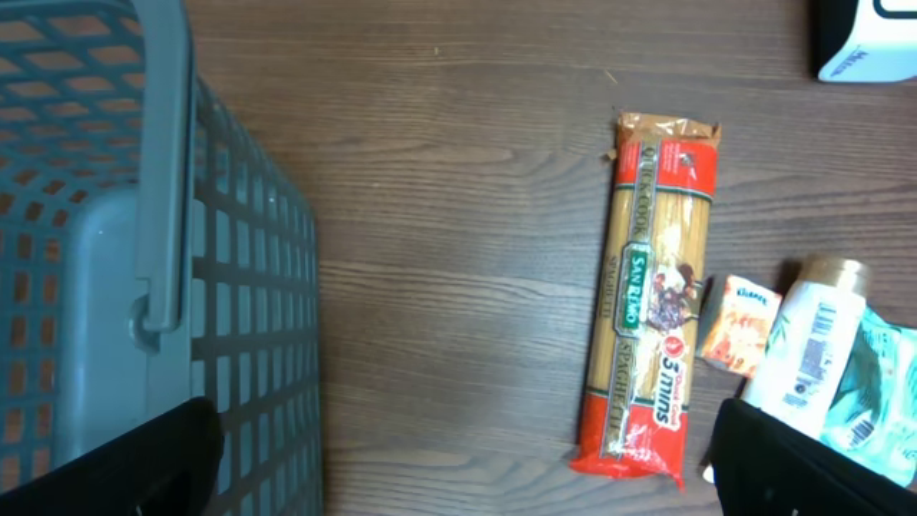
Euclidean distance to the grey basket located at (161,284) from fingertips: 12.2 cm.
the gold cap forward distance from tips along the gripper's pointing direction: 25.8 cm.
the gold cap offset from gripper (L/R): 30.0 cm right.
